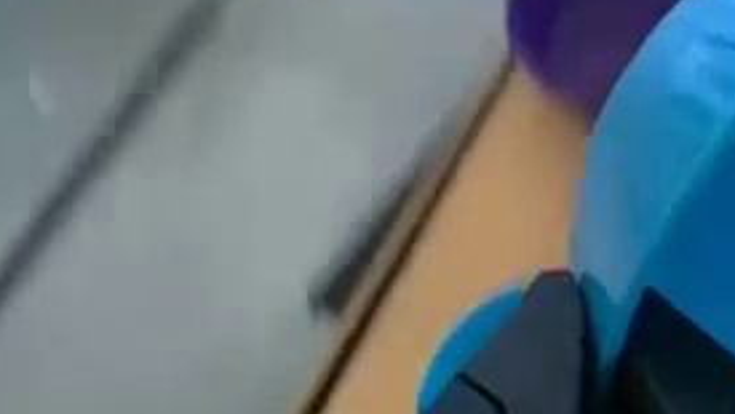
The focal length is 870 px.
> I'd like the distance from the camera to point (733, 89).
Approximately 7.9 cm.
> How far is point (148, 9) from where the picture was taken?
It's roughly 218.2 cm from the lens.
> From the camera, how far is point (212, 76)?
Roughly 196.5 cm.
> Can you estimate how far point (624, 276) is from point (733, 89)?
Somewhere around 2.1 cm.
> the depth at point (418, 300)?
45.2 cm or so.
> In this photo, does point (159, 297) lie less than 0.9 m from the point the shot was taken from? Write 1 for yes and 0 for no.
0
